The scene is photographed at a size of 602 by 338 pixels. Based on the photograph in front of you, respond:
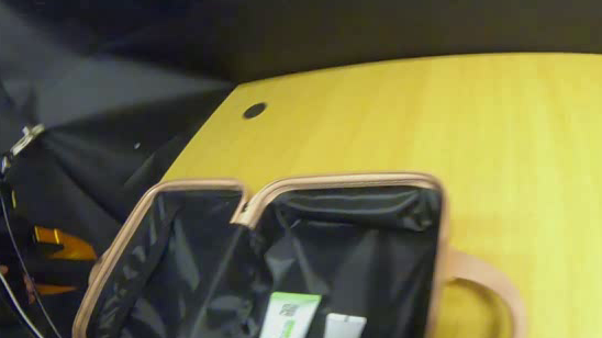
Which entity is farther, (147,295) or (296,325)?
(147,295)

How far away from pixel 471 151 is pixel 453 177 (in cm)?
5.2

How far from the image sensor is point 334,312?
0.32 metres

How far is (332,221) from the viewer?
402 millimetres

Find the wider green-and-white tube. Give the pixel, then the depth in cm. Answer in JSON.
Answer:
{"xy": [287, 329], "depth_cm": 31.1}

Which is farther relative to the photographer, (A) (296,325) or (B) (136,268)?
(B) (136,268)

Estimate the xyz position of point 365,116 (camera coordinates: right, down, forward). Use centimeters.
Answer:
(10.4, -9.9, 57.1)

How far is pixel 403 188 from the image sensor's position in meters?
0.33

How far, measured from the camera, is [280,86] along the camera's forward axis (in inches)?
31.54

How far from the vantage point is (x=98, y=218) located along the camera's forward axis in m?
0.86

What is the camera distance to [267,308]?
341mm

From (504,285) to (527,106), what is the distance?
1.130 feet

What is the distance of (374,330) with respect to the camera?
0.28 m

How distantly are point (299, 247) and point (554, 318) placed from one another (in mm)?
295

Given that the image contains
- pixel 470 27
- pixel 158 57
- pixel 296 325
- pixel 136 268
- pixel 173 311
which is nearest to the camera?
pixel 296 325

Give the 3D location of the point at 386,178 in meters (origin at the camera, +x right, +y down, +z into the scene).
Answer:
(0.084, 0.010, 0.340)

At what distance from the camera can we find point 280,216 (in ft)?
1.43

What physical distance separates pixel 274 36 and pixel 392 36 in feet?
0.75
